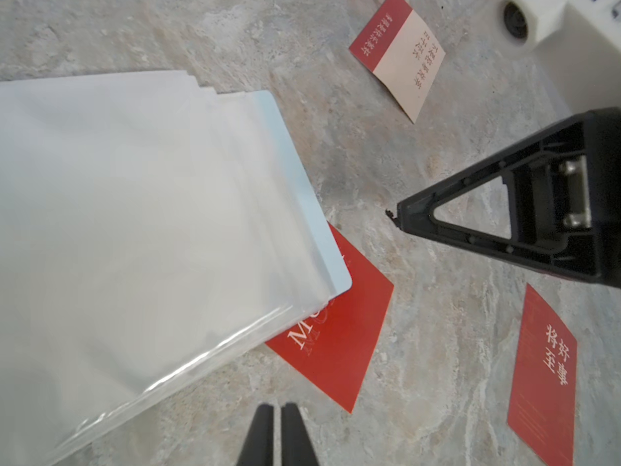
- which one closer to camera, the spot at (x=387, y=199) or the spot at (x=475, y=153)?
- The spot at (x=387, y=199)
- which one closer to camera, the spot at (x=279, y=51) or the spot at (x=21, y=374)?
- The spot at (x=21, y=374)
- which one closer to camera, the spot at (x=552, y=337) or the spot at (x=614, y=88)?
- The spot at (x=614, y=88)
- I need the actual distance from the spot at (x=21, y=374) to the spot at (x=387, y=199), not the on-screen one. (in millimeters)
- Approximately 251 mm
